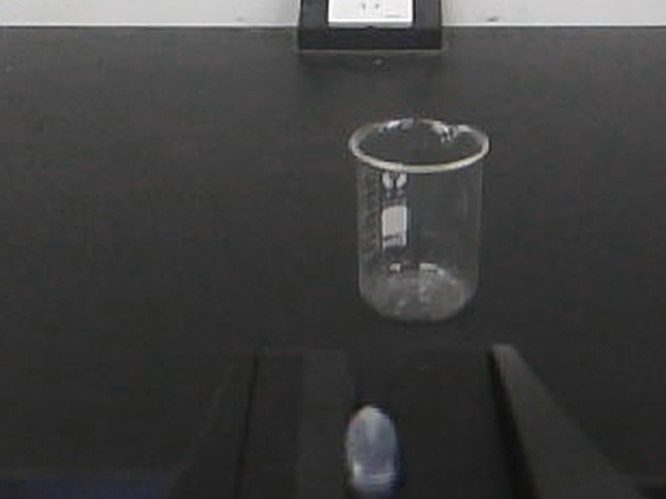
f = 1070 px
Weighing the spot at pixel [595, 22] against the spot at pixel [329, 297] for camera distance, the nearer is the spot at pixel [329, 297].
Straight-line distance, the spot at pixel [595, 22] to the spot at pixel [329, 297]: 24.1 in.
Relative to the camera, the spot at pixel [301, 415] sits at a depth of 4.3 in.
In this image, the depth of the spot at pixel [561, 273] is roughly 25.0 in.
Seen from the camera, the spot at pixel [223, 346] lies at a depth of 22.8 in.
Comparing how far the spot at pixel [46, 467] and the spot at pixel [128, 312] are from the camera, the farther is the spot at pixel [128, 312].
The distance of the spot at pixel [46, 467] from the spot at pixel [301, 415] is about 16.7 in.
